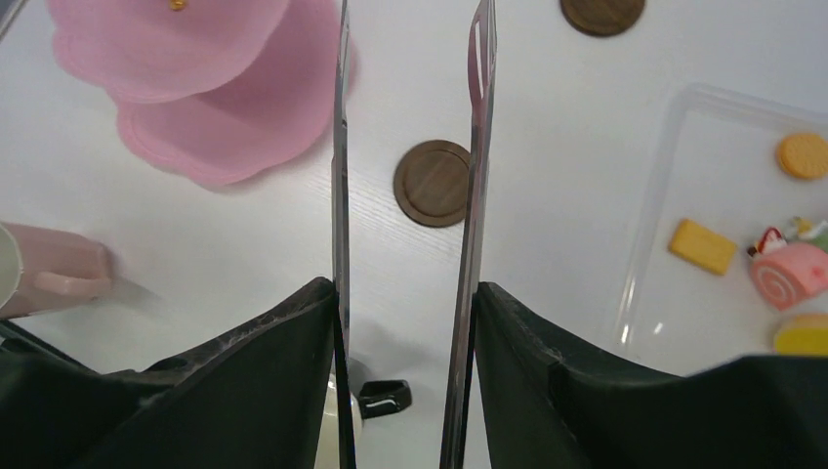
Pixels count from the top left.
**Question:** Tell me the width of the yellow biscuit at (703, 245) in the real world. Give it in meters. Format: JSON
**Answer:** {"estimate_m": 0.038}

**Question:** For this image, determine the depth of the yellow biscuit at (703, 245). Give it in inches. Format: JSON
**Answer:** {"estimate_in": 15.8}

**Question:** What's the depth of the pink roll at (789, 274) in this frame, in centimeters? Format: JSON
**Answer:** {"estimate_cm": 35.6}

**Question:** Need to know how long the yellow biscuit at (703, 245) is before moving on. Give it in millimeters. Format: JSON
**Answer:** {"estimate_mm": 58}

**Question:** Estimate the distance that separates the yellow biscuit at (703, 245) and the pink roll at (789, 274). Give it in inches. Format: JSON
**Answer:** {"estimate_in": 2.6}

